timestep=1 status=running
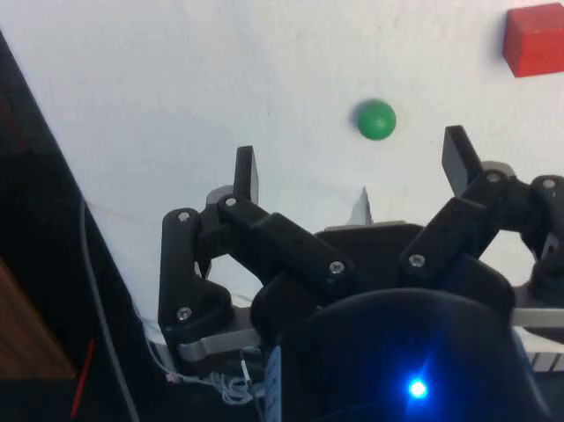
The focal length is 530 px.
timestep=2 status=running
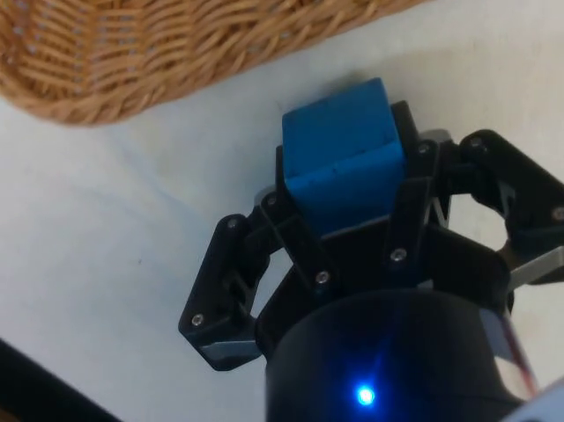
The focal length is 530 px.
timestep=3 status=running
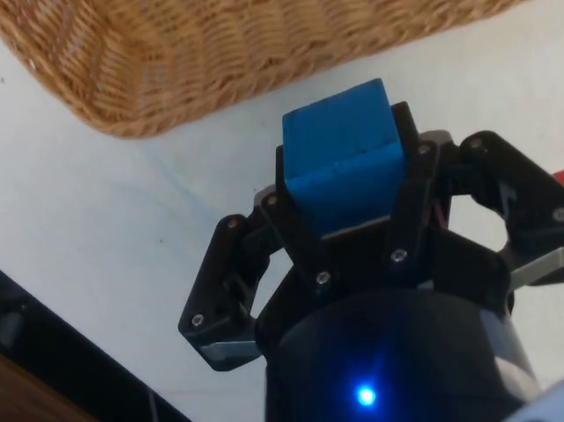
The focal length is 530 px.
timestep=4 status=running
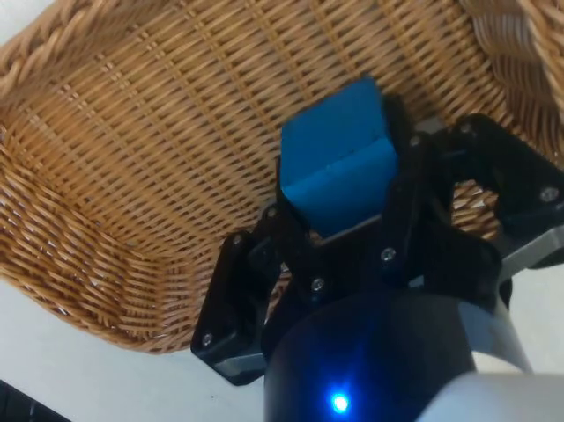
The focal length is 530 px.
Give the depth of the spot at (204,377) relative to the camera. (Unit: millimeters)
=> Roughly 476 millimetres.
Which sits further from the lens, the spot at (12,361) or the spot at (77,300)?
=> The spot at (12,361).
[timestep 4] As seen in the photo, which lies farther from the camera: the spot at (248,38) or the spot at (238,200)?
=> The spot at (238,200).
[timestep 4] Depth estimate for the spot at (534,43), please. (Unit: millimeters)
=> Roughly 187 millimetres.
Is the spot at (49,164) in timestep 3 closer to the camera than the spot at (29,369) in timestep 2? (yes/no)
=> Yes.
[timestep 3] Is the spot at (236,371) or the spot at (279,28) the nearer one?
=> The spot at (279,28).
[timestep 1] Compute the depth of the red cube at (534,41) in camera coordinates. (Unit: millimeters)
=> Roughly 501 millimetres.
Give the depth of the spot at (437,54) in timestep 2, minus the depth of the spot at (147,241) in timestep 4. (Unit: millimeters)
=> -83 millimetres.
